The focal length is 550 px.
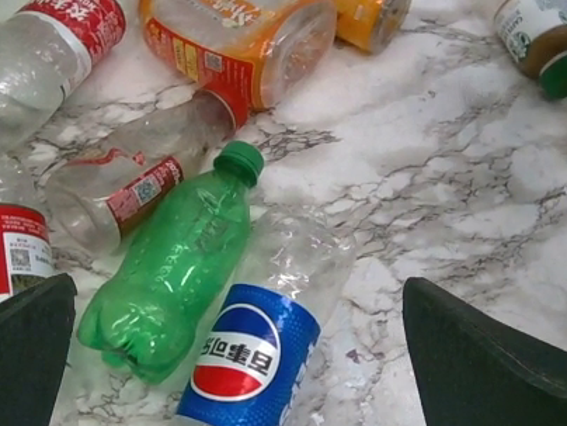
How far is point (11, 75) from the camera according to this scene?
0.348m

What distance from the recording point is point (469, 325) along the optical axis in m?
0.107

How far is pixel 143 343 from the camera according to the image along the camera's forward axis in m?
0.281

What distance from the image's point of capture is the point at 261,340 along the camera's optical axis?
28.2 cm

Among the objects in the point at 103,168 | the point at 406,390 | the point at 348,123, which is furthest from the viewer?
the point at 348,123

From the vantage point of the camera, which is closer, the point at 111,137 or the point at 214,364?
the point at 214,364

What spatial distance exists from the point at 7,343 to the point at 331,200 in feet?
1.023

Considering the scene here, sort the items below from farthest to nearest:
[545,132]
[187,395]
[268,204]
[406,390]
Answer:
[545,132]
[268,204]
[406,390]
[187,395]

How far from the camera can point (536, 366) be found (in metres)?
0.087

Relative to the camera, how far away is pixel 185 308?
0.968ft

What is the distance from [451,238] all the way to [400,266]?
49 mm

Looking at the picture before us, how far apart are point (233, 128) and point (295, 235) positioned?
113 mm

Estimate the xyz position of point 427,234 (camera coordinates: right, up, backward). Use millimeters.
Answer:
(104, -15, -404)

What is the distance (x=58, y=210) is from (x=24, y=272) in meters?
0.052

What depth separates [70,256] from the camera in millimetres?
347

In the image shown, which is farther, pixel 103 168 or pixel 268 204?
pixel 268 204

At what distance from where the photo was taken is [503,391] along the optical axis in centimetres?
9.0

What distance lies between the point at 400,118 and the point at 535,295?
171 millimetres

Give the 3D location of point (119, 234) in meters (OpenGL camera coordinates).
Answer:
(-0.095, -0.012, -0.316)

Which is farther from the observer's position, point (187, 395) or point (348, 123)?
point (348, 123)

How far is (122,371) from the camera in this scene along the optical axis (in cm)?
31.8

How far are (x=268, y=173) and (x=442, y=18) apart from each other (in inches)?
10.09

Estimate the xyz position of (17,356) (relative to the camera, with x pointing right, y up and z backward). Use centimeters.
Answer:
(-5.6, -3.0, -11.2)
